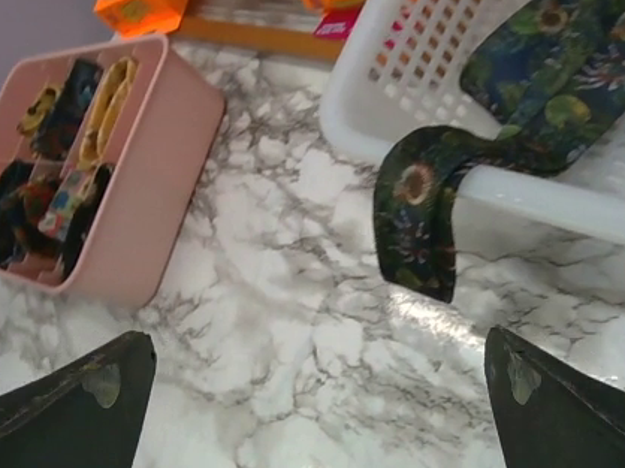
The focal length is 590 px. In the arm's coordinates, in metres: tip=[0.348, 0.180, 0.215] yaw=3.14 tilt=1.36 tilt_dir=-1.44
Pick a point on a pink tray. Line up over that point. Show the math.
Pink tray: pixel (162, 138)
Where the gripper would land: (538, 443)
Error right in the picture ≈ -0.255 m
Error up in the picture ≈ 0.265 m
Picture right, in the arm's axes = (cos(yaw), sin(yaw)) = (cos(3.14), sin(3.14)) = (-1.000, 0.002)
Picture up, in the arm's axes = (-sin(yaw), cos(yaw)) = (-0.002, -1.000)
Move = error right · picture right + error up · picture up = -0.255 · (-1.000, 0.002) + 0.265 · (-0.002, -1.000) = (0.254, -0.266) m
New position = tip + move = (0.348, 0.180) + (0.254, -0.266) = (0.602, -0.086) m
Distance to move = √(0.254² + (-0.266)²) = 0.368 m
Lined up to begin with (within 0.02 m)? 0.368 ≥ 0.02, so no
